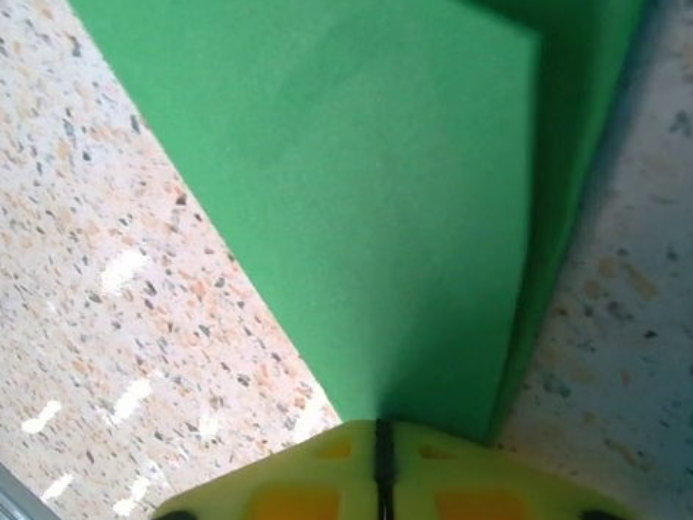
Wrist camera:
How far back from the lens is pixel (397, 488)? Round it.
I'd estimate 0.07 meters.

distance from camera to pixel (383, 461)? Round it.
Pixel (383, 461) sits about 0.08 meters away.

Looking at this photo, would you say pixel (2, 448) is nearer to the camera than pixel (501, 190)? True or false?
false

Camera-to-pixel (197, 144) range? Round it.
It's 0.09 meters away.

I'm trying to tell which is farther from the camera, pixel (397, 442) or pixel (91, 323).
Pixel (91, 323) is the farther one.

